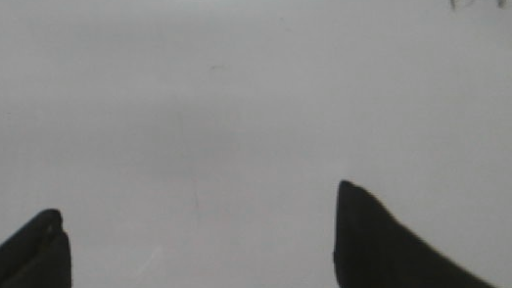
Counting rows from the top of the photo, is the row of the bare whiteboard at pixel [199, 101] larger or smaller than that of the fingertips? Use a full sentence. The row number is smaller for the bare whiteboard at pixel [199, 101].
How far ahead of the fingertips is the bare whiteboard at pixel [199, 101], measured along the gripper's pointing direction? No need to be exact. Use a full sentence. Counting only the direction the gripper points, the bare whiteboard at pixel [199, 101] is ahead of the jaw tips by 22 cm.
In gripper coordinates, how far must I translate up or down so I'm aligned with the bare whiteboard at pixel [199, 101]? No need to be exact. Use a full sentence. The up/down offset of the bare whiteboard at pixel [199, 101] from the tool axis, in the gripper's frame, is 4 cm down.
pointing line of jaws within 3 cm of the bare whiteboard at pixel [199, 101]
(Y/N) N
